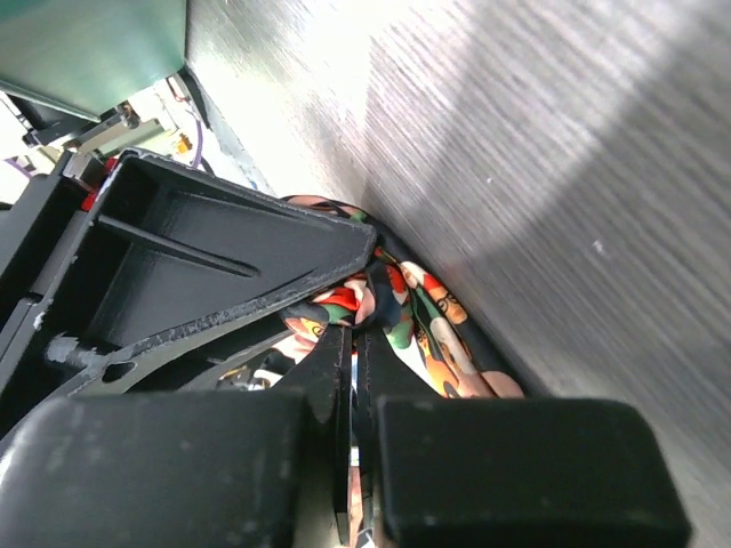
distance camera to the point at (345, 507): 7.2 centimetres
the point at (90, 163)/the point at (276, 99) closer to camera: The point at (90, 163)
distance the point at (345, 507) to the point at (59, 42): 22.3 centimetres
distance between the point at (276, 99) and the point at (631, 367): 15.6 centimetres
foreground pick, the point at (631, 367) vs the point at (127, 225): The point at (631, 367)
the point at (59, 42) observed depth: 19.1 centimetres
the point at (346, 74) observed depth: 10.6 centimetres
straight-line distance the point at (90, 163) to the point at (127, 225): 2.4 centimetres
